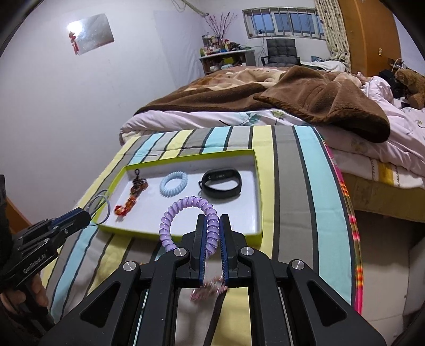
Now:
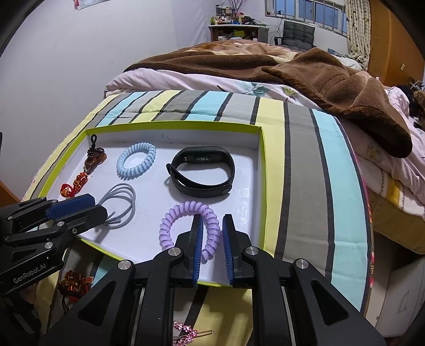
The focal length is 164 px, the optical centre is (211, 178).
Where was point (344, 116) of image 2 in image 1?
[325, 123]
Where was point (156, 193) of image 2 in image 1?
hidden
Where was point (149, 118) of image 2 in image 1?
[175, 154]
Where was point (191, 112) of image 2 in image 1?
[205, 146]
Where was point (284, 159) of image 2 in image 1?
[273, 167]
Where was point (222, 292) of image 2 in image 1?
hidden
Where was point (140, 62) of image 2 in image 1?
[148, 105]
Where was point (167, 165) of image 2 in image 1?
[199, 182]
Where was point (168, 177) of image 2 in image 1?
[199, 191]
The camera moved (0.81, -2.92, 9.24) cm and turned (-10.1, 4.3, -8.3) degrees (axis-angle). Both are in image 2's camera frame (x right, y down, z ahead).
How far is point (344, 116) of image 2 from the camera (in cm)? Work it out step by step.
Same point in image 1: (325, 123)
Lens distortion: too large to triangulate
Depth ~ 27.2 cm
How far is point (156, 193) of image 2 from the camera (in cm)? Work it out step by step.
Same point in image 1: hidden, so can't triangulate
Depth ~ 15.9 cm
